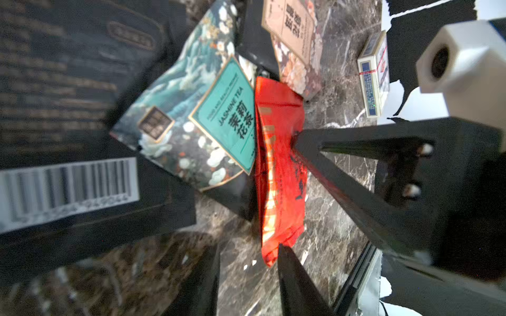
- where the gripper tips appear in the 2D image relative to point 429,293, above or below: above
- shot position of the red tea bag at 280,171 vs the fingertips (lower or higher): higher
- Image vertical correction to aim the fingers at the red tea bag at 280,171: up
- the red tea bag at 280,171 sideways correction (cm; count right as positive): 2
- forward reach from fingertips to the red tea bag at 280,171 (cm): 3
